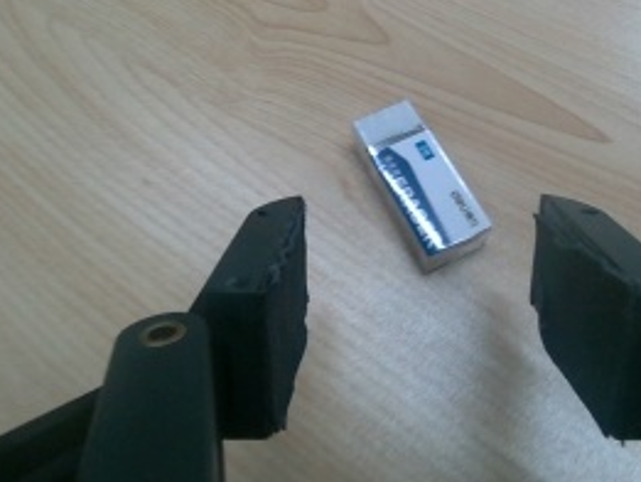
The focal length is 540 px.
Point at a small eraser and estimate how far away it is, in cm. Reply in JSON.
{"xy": [438, 212], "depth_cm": 12.8}
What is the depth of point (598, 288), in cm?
7.8
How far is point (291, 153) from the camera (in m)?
0.15
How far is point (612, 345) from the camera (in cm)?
7.5
